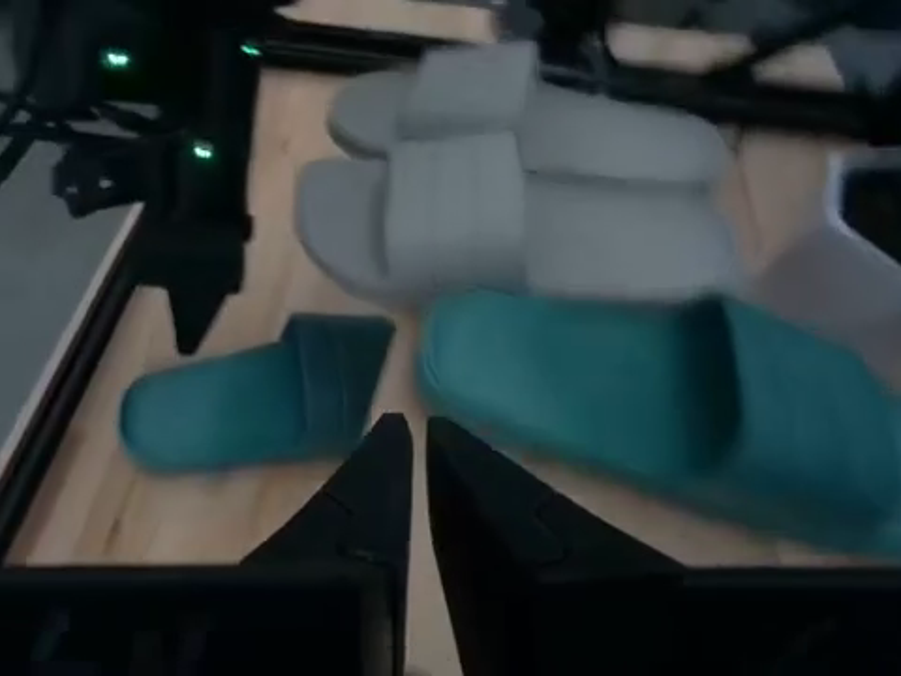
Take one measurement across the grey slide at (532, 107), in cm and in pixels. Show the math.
Physical span ~ 25.0 cm
Opposite edges: (342, 89), (710, 124)
Apparent span = sqrt((710 - 342)**2 + (124 - 89)**2) = 370 px
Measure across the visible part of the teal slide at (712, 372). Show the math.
Physical span ~ 9.6 cm
Opposite edges: (671, 498), (737, 300)
Apparent span = sqrt((737 - 671)**2 + (498 - 300)**2) = 209 px
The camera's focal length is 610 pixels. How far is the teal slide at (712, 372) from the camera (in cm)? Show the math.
Depth = focal length * physical span / apparent span = 610 * 9.6 / 209 = 28.0 cm
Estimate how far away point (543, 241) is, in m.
0.35
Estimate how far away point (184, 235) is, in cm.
31.2
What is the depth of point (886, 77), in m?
0.65
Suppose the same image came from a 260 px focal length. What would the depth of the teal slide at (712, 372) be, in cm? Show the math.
Depth = focal length * physical span / apparent span = 260 * 9.6 / 209 = 11.9 cm
